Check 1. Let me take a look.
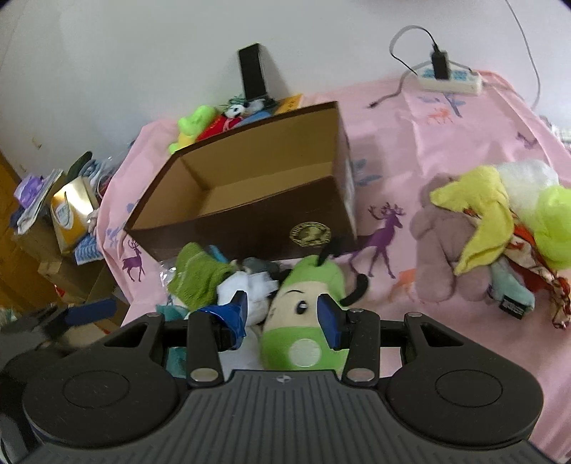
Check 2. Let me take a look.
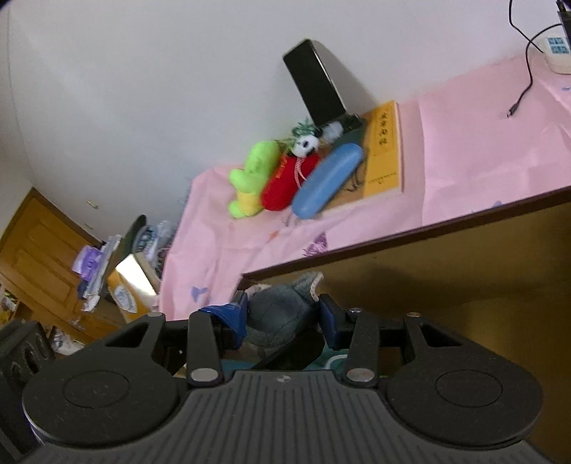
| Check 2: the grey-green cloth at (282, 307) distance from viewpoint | 12.6 cm |
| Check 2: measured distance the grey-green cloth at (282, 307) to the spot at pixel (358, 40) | 44.9 cm |
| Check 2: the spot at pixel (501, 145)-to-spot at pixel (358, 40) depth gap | 12.9 cm |
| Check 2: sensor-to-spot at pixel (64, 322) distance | 150.1 cm |
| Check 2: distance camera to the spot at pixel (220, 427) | 4.0 cm |
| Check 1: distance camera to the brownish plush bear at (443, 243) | 23.0 cm |
